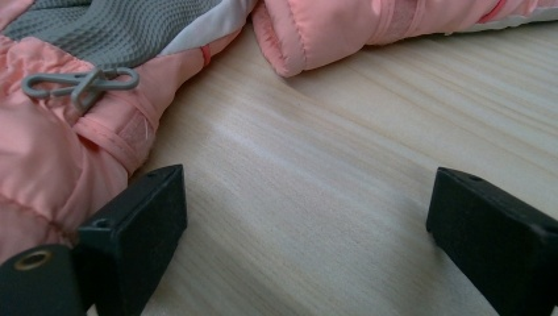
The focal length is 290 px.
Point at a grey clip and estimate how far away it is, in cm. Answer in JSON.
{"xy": [90, 83], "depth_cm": 9.0}
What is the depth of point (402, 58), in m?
0.138
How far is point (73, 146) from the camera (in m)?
0.086
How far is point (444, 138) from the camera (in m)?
0.117
